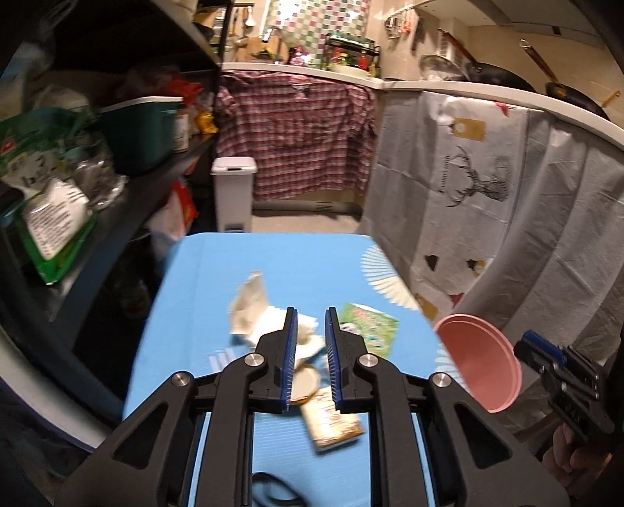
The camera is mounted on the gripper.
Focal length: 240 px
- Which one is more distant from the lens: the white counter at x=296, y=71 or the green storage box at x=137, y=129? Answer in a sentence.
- The white counter sits farther back.
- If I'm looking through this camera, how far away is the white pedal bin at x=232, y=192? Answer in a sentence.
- I'd estimate 97.7 cm.
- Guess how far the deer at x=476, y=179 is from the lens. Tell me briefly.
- Roughly 52.0 cm from the viewpoint.
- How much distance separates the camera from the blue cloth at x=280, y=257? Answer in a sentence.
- The depth is 49.1 cm.
